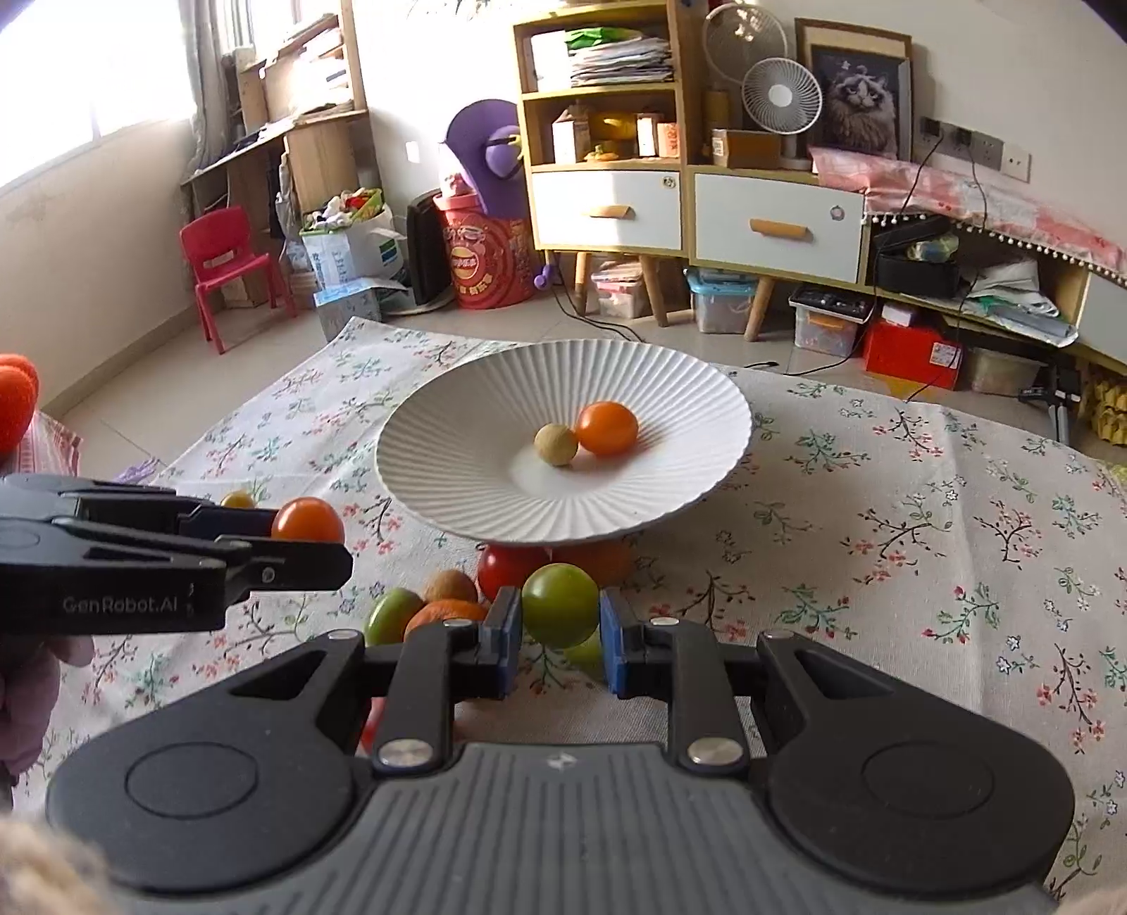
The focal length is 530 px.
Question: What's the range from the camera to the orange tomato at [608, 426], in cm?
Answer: Roughly 29.8 centimetres from the viewpoint.

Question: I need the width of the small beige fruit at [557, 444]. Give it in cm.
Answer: Roughly 2.5 centimetres.

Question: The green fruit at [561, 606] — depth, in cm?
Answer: I'd estimate 13.5 centimetres.

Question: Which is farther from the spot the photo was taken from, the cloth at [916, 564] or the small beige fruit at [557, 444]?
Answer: The small beige fruit is further.

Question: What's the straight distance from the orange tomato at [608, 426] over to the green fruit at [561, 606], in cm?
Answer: It's about 17.7 centimetres.

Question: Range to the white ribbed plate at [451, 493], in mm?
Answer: It's 270 millimetres away.

